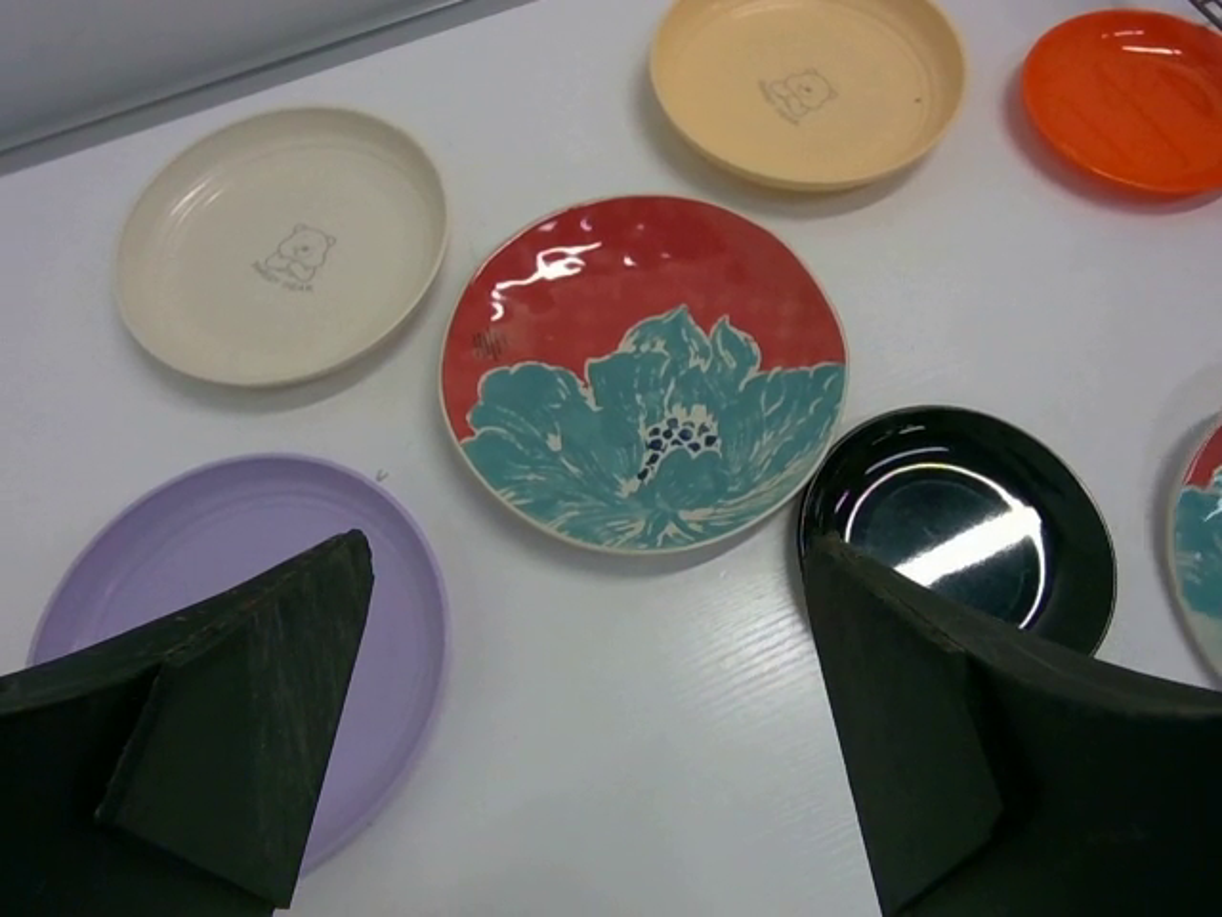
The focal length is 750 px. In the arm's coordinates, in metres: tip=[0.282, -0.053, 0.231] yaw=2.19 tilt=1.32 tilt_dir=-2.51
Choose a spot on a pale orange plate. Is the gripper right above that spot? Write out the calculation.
Pale orange plate: pixel (799, 94)
Where the gripper would land: (631, 703)
Gap right in the image ≈ 0.119 m
Gap up in the image ≈ 0.378 m
Image right, in the arm's axes = (cos(yaw), sin(yaw)) = (cos(2.19), sin(2.19)) = (-0.580, 0.814)
Image up, in the arm's axes = (-sin(yaw), cos(yaw)) = (-0.814, -0.580)
Move = gap right × image right + gap up × image up = 0.119 × (-0.580, 0.814) + 0.378 × (-0.814, -0.580) = (-0.377, -0.122) m
Goal = tip + move = (0.282, -0.053) + (-0.377, -0.122) = (-0.095, -0.175) m
Length of the move = √((-0.377)² + (-0.122)²) = 0.396 m
Lined up (within 0.02 m)? 0.396 ≥ 0.02, so no
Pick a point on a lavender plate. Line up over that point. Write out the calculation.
Lavender plate: pixel (235, 516)
Where the gripper would land: (631, 703)
Gap right in the image ≈ -0.206 m
Gap up in the image ≈ 0.095 m
Image right, in the arm's axes = (cos(yaw), sin(yaw)) = (cos(2.19), sin(2.19)) = (-0.580, 0.814)
Image up, in the arm's axes = (-sin(yaw), cos(yaw)) = (-0.814, -0.580)
Move = gap right × image right + gap up × image up = -0.206 × (-0.580, 0.814) + 0.095 × (-0.814, -0.580) = (0.042, -0.223) m
Goal = tip + move = (0.282, -0.053) + (0.042, -0.223) = (0.324, -0.276) m
Length of the move = √(0.042² + (-0.223)²) = 0.227 m
Lined up before moving (within 0.02 m)? 0.227 ≥ 0.02, so no
